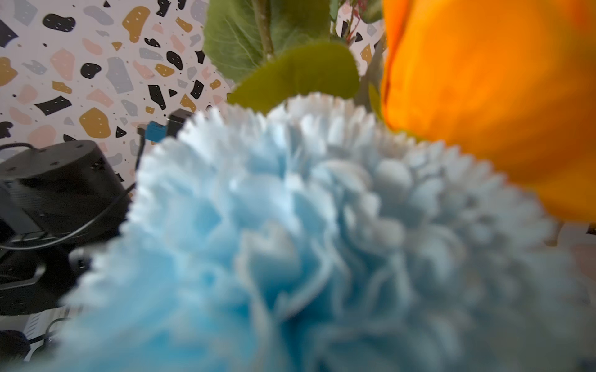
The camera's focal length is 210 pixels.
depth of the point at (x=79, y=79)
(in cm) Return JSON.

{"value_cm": 45.6}

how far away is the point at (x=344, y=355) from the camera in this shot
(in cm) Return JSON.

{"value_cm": 3.9}

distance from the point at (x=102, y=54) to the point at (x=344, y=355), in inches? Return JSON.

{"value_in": 26.5}

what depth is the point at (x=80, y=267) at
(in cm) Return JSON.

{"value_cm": 17.9}

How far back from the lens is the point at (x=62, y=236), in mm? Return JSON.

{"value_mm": 168}

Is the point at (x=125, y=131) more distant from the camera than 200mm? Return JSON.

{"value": true}

